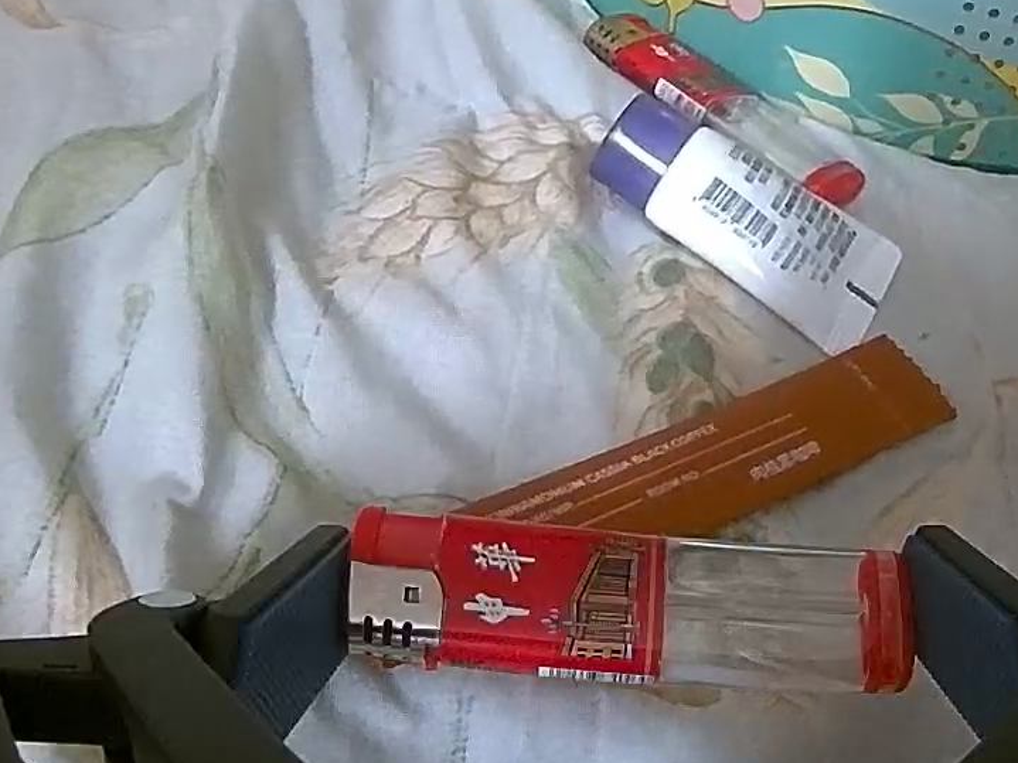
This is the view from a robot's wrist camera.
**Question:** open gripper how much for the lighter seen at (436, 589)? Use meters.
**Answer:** Just about 0.020 m.

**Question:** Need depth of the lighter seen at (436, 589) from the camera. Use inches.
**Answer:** Its depth is about 5.3 in.

